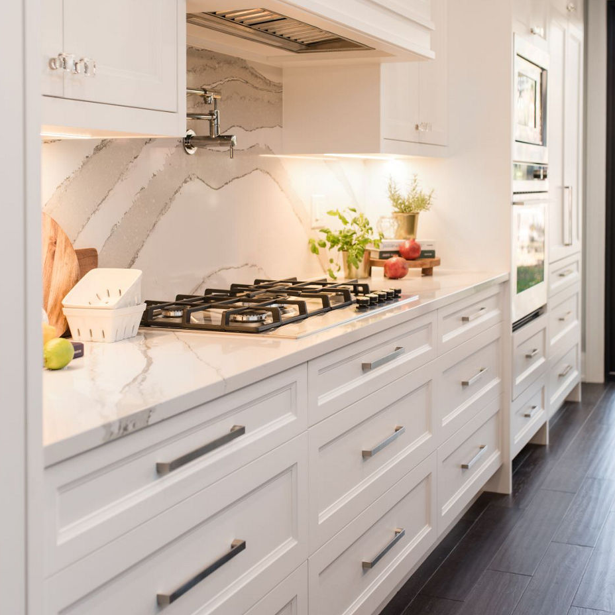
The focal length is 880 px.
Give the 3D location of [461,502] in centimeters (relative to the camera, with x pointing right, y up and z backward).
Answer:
(53, -67, -304)

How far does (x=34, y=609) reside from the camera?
1122 mm

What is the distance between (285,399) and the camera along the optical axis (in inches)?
70.2

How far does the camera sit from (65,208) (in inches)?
82.3

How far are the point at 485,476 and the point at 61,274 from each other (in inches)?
76.8

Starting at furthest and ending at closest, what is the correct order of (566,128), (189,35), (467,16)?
(566,128), (467,16), (189,35)

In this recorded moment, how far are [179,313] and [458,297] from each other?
1054 millimetres

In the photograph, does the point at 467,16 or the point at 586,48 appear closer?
the point at 467,16

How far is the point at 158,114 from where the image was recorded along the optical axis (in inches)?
71.9

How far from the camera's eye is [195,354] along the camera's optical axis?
1.75m

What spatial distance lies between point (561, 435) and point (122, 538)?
3468mm

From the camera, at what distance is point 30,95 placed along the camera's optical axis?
1086 millimetres

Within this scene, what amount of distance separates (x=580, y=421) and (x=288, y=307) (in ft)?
9.27

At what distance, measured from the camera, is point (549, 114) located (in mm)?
4200

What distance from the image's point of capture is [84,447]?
1.19 m

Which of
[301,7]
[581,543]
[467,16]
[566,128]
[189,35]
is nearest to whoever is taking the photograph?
[301,7]

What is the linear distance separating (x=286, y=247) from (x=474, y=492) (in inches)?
44.0

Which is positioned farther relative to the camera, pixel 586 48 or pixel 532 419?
pixel 586 48

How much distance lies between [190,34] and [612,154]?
12.3 feet

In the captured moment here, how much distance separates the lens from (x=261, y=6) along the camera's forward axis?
81.6 inches

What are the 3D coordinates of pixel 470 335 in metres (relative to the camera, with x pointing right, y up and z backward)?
(0.57, -0.10, -3.08)

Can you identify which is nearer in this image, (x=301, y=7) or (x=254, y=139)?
(x=301, y=7)

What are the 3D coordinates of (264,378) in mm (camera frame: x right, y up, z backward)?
(-81, -133, -1663)
